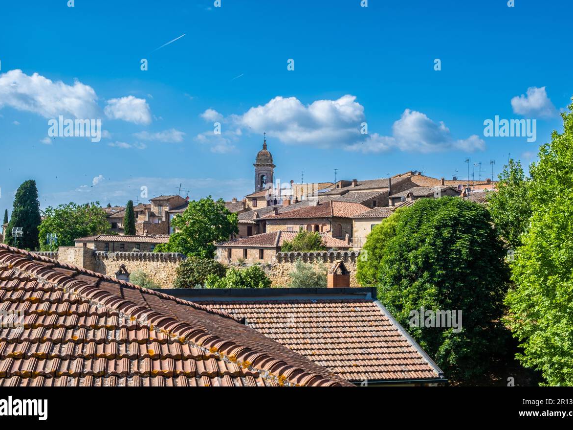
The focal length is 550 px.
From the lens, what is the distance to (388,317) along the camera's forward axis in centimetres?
1297

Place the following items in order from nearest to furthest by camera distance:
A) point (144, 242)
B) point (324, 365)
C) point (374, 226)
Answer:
point (324, 365) < point (374, 226) < point (144, 242)

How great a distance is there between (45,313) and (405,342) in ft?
27.6

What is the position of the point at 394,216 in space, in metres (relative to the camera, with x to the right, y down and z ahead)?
(6.88, 0.09, 34.97)

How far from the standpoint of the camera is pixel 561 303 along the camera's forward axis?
1689 cm

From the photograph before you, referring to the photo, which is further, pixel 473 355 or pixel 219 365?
pixel 473 355

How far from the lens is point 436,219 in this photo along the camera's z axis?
24.9m

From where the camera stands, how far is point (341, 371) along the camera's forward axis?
10.7 metres

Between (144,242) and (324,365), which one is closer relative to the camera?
(324,365)

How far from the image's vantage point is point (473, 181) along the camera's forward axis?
78142 millimetres

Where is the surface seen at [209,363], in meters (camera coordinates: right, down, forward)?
(-0.71, 1.38, 5.12)

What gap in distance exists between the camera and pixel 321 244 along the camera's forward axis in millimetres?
46225

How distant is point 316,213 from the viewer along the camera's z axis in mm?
54413

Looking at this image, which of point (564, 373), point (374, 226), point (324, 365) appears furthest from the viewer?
point (374, 226)

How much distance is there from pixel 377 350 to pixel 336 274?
20.2 ft

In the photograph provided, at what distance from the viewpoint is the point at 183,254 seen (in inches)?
1989

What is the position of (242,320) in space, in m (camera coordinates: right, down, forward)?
(-0.80, 1.90, 9.97)

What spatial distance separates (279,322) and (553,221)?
10254 mm

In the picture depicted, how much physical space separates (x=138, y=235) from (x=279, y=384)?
2599 inches

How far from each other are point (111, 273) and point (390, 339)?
4735cm

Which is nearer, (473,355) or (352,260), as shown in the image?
(473,355)

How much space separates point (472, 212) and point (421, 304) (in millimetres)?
5119

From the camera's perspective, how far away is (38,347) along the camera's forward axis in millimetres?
4914
